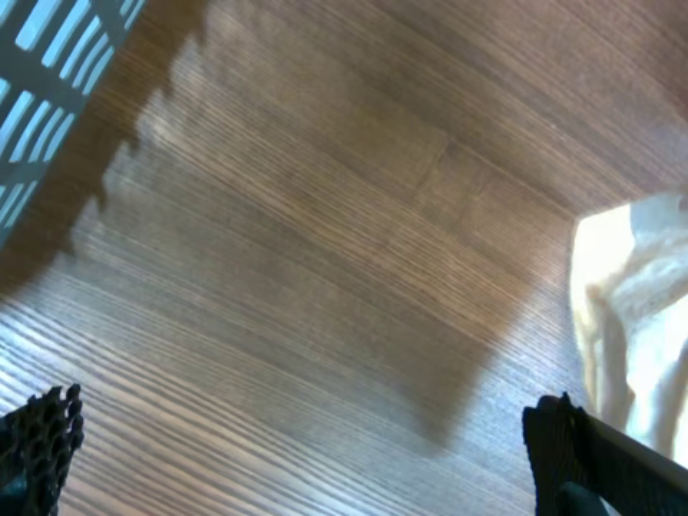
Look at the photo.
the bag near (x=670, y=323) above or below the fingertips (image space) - above
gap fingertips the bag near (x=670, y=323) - 37.4 cm
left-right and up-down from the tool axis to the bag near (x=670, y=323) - 27.8 cm right, 12.2 cm down
